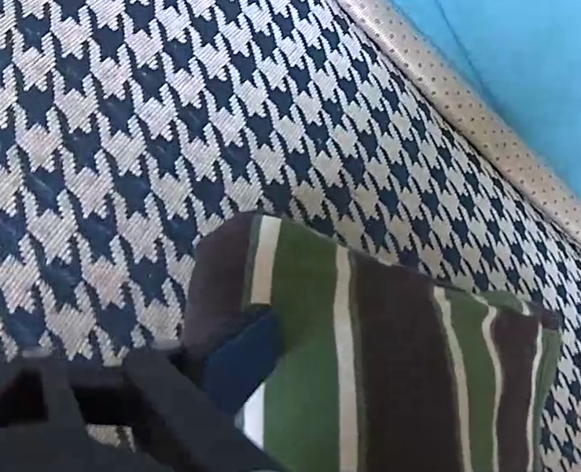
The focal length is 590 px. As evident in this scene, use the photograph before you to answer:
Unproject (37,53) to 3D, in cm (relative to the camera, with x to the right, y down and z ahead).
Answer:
(-10.4, -6.7, 21.0)

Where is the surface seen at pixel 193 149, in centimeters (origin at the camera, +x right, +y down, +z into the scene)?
(-4.1, -3.5, 24.1)

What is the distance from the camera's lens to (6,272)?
18.2cm

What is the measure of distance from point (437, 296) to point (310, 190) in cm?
8.3

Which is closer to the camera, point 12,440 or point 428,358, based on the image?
point 12,440

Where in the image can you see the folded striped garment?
[399, 357]

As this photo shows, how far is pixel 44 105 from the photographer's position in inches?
8.16

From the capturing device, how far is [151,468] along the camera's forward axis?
0.227ft

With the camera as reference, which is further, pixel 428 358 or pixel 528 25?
pixel 528 25

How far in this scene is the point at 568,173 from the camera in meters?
0.412

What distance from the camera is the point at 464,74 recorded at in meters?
0.383

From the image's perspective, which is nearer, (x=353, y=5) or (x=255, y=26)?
(x=255, y=26)

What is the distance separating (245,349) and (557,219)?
344mm

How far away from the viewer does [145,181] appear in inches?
8.80

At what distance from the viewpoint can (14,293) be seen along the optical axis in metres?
0.181

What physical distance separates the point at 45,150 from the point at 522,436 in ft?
0.758

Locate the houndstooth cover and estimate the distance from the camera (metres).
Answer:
[29,12], 0.212 metres

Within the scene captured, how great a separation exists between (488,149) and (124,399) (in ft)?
1.121

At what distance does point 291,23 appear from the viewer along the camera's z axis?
0.303 meters
